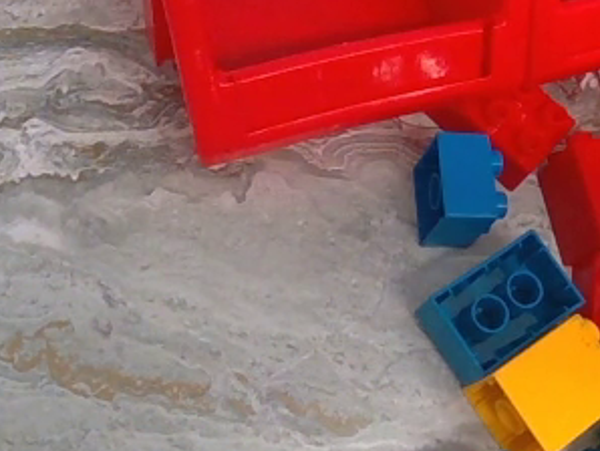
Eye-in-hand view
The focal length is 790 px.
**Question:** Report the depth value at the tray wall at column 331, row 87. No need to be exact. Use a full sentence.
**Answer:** From the viewpoint of this photo, the tray wall at column 331, row 87 is 0.26 meters away.

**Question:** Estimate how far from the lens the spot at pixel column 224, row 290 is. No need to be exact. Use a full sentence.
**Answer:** The spot at pixel column 224, row 290 appears at a camera distance of 0.27 meters.

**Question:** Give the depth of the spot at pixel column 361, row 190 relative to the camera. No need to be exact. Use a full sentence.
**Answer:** The camera is separated from the spot at pixel column 361, row 190 by 0.29 meters.

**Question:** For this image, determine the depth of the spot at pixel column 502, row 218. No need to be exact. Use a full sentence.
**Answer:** The spot at pixel column 502, row 218 has a depth from the camera of 0.30 meters.

